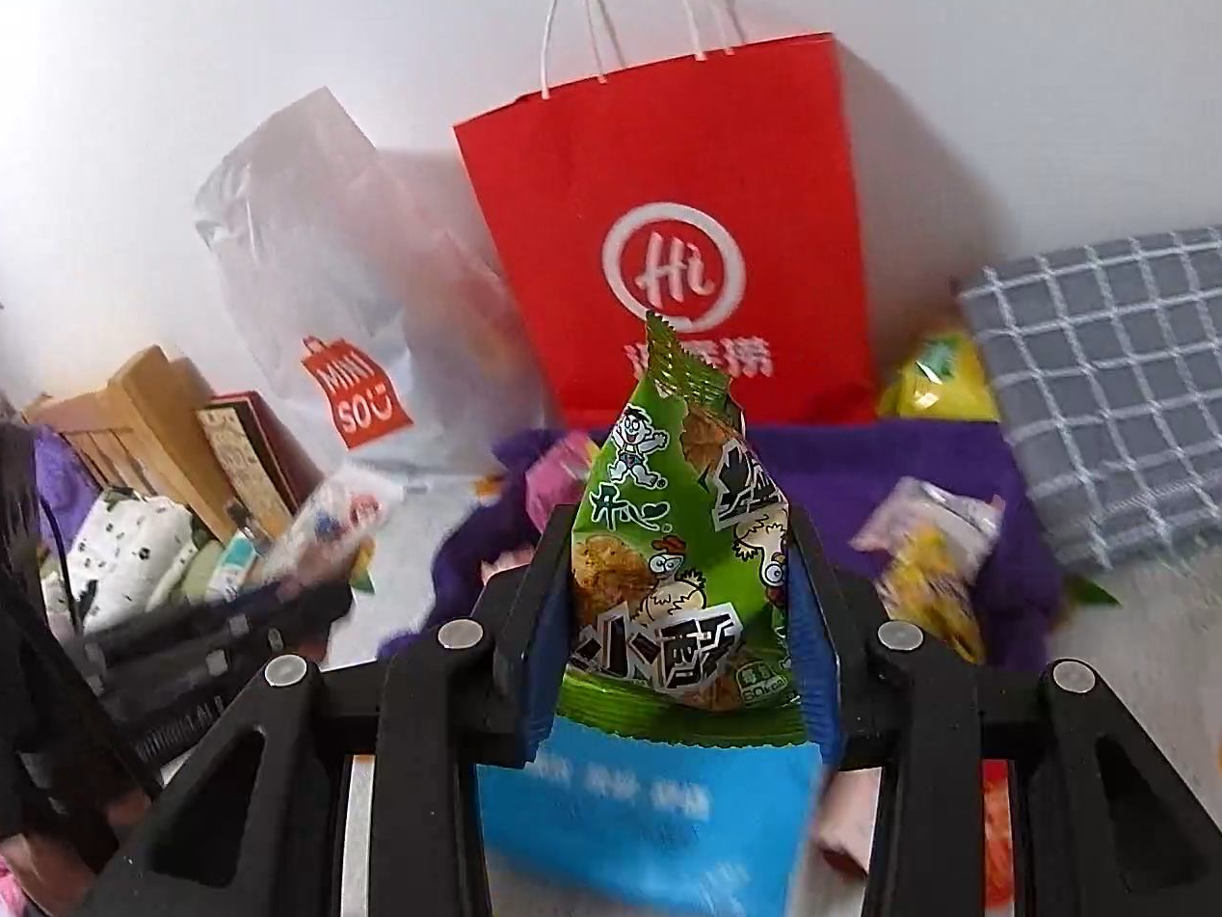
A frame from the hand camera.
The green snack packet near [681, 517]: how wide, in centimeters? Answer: 4.0 centimeters, roughly.
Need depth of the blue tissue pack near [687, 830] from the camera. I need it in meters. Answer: Looks like 0.168 meters.
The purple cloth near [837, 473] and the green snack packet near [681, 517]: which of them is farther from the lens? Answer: The purple cloth is deeper.
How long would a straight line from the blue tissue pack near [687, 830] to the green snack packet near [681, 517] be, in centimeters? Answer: approx 15.2 centimeters
